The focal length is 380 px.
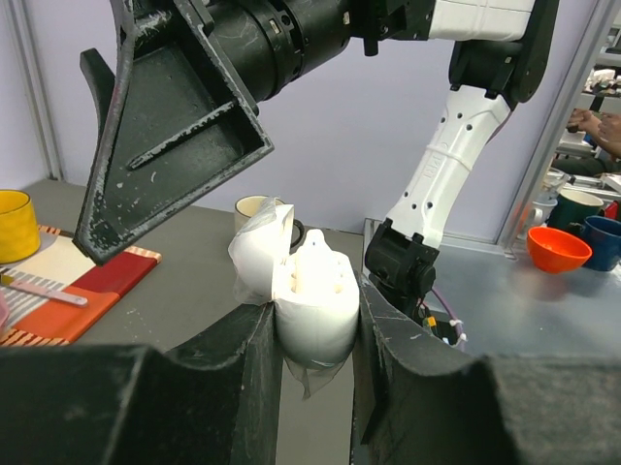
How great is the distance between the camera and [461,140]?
442mm

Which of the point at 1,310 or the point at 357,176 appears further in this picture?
the point at 357,176

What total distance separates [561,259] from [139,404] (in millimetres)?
789

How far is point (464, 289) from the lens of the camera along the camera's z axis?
0.66 meters

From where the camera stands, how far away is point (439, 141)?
459mm

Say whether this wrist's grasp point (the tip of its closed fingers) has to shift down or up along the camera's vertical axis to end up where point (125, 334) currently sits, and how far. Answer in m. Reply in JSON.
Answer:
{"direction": "down", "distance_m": 0.110}

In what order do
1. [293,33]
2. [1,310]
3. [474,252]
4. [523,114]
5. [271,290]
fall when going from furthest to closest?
[474,252], [523,114], [1,310], [293,33], [271,290]

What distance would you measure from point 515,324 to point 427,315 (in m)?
0.14

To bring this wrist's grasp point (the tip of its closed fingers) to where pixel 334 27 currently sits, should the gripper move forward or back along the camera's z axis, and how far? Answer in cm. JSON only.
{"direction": "forward", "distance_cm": 8.3}

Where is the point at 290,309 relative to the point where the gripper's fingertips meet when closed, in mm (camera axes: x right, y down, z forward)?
(-7, 1, -50)

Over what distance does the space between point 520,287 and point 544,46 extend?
1.400ft

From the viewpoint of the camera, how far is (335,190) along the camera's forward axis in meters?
0.81

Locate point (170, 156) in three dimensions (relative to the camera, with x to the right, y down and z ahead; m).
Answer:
(-0.057, -0.030, 0.149)

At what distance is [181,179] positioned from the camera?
15.1 cm

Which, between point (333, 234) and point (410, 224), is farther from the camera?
point (333, 234)

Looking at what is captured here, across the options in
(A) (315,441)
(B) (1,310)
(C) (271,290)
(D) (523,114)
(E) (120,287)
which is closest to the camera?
(C) (271,290)

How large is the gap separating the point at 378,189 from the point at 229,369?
760mm

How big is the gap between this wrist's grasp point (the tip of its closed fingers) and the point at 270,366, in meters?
0.06

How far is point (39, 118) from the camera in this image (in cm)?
80.3

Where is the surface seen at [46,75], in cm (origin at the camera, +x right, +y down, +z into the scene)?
(-55.8, -32.8, 77.6)

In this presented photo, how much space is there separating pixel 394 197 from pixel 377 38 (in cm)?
56.9

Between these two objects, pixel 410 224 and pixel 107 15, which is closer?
pixel 410 224

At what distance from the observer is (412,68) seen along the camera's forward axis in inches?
26.62

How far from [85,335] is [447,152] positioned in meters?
0.50

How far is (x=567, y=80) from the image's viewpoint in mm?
642

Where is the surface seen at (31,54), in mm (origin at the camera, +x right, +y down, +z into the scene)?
(-565, -356, 747)

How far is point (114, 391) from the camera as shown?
0.03m
